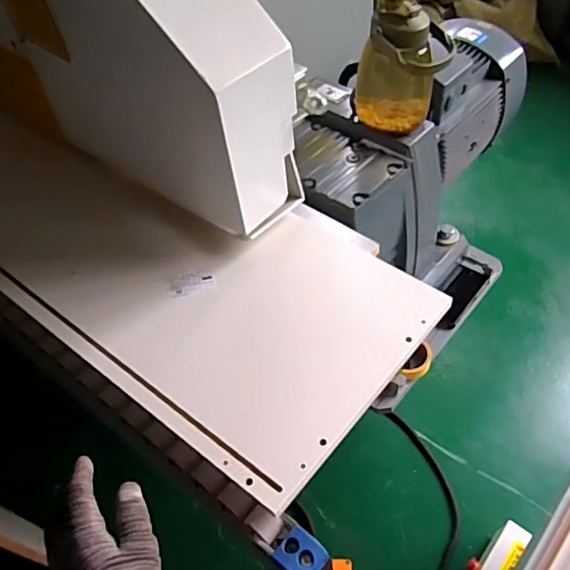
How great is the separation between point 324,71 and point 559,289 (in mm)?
1255

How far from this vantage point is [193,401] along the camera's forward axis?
58.3cm

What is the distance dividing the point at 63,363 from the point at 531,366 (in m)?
1.449

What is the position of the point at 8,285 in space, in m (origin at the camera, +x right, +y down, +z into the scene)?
(-0.338, 0.005, 0.702)

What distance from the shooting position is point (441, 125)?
0.994m

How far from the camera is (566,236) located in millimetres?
2030

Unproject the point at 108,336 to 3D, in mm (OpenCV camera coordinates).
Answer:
(-199, 62, 628)

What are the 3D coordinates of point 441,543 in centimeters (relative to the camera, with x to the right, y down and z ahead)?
(41.0, 67.9, 128.6)

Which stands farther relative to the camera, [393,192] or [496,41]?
[496,41]

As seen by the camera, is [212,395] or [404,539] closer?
[212,395]

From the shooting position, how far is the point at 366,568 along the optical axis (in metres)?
1.239

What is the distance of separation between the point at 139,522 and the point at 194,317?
0.272 m

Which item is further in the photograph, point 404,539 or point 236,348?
point 404,539

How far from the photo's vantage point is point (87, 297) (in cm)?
68.2

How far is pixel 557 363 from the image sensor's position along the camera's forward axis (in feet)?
5.339

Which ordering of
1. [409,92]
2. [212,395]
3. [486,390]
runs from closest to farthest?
[212,395]
[409,92]
[486,390]

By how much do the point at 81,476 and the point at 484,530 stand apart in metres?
1.190

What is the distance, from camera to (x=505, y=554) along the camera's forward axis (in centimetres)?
114.3

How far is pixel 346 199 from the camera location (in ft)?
2.644

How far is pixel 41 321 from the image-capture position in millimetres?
657

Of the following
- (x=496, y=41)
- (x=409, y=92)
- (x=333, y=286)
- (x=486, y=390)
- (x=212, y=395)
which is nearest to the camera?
(x=212, y=395)

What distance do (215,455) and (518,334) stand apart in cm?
143.1

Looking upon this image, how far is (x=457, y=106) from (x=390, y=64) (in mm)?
279
